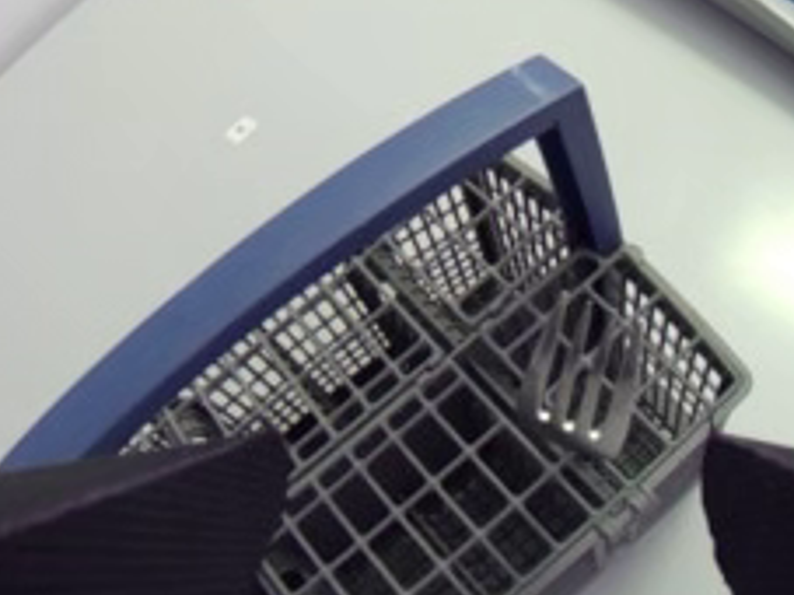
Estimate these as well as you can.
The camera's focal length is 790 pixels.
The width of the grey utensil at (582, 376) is 1.4 in.
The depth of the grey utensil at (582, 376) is 9.6 in.
